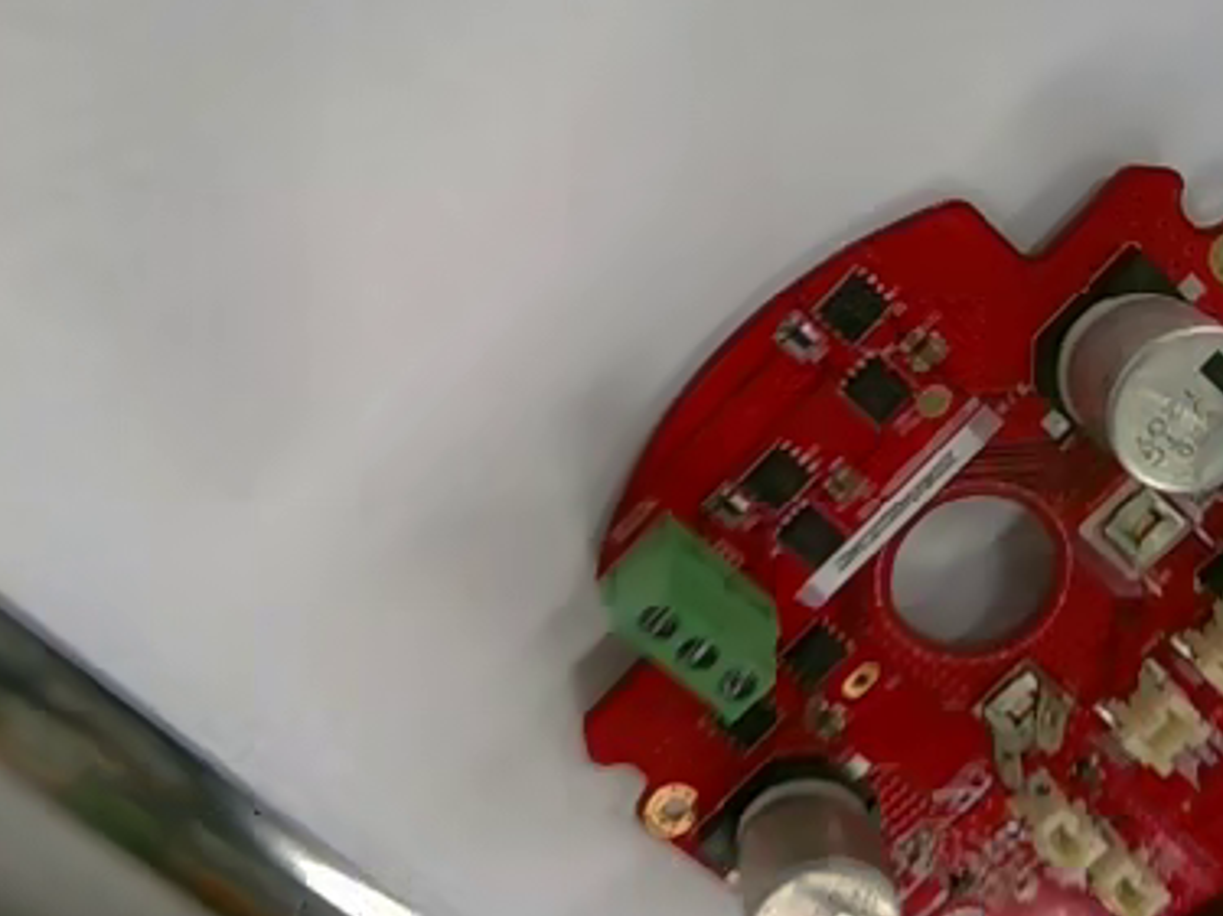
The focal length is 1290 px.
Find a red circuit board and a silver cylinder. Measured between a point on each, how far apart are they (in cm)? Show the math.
Red circuit board: at (950, 800), depth ≈ 14.4 cm
Silver cylinder: at (820, 894), depth ≈ 12.7 cm
Gap in the image plane ≈ 1.7 cm
Depth gap = 14.4 - 12.7 = 1.7 cm
Straight-line distance = sqrt(gap in the image plane^2 + depth gap^2) = sqrt(1.7^2 + 1.7^2) = 2.4 cm
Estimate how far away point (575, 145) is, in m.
0.119
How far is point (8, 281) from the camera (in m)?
0.115
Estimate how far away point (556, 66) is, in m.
0.116
